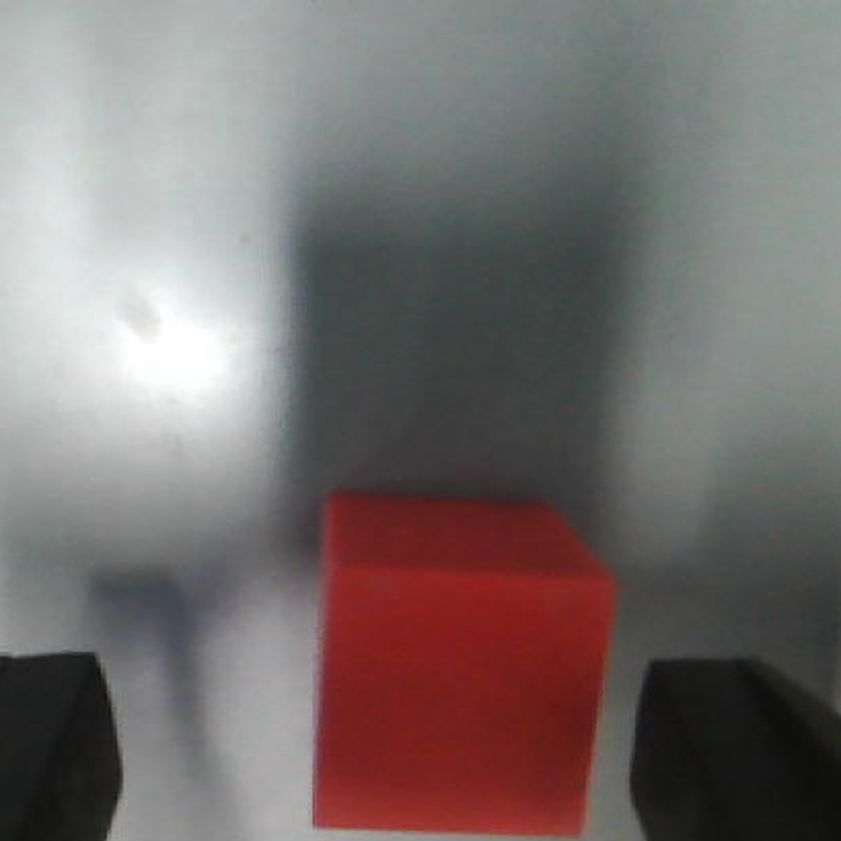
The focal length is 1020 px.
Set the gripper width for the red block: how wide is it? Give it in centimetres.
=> 3.4 centimeters
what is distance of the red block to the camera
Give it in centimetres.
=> 12.1 centimeters
